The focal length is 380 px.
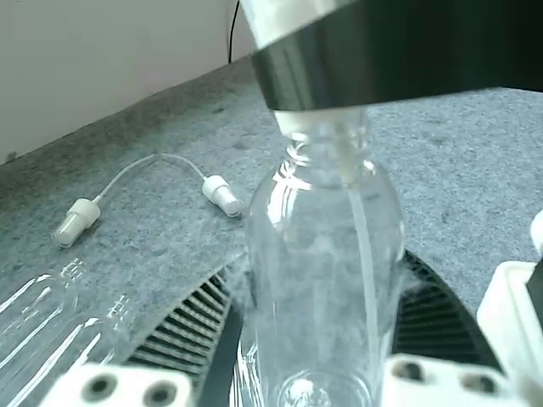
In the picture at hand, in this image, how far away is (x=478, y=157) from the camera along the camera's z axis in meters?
0.393

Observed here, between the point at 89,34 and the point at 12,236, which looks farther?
the point at 89,34

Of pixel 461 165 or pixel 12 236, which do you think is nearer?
pixel 12 236

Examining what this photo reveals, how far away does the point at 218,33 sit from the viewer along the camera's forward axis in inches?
25.11

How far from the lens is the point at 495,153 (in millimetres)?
397

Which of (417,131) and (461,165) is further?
(417,131)

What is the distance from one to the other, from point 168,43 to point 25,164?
266 mm

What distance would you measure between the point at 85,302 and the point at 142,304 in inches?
1.63

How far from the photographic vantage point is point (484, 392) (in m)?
0.071

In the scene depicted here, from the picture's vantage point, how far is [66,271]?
292 mm

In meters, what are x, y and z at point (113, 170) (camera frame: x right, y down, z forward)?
(-0.168, -0.035, 0.410)

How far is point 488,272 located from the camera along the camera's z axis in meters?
0.268

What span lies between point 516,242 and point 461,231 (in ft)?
0.126

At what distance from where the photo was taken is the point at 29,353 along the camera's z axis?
0.775 feet

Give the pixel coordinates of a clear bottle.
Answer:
(322, 281)

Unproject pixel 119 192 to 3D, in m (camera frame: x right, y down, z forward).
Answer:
(-0.148, -0.011, 0.375)

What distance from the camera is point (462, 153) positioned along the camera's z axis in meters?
0.399

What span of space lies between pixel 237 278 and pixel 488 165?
34.9 cm
